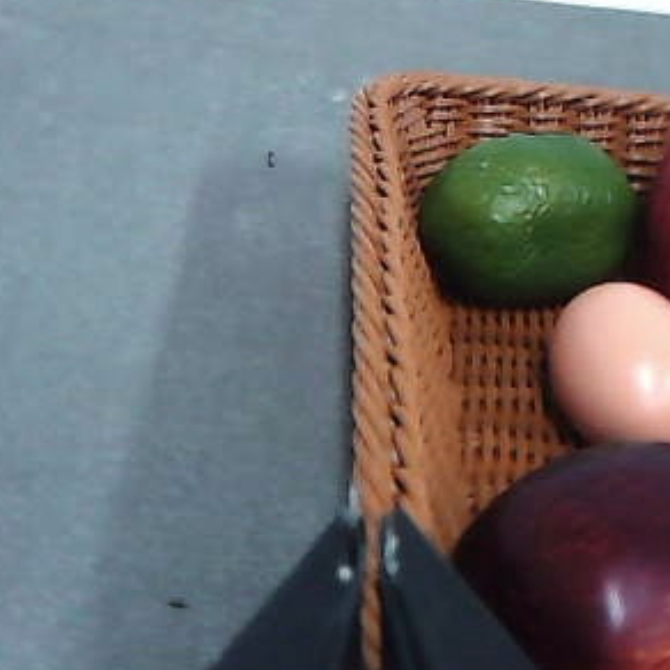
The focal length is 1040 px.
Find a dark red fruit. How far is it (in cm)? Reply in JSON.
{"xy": [639, 583], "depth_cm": 19.2}
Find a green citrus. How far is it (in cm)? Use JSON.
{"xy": [528, 216], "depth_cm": 33.6}
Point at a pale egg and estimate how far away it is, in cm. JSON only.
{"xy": [627, 361], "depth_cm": 28.8}
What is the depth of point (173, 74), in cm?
54.2
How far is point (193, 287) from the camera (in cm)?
37.6
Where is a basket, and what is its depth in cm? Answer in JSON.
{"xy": [409, 343], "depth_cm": 25.2}
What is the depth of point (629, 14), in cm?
72.7
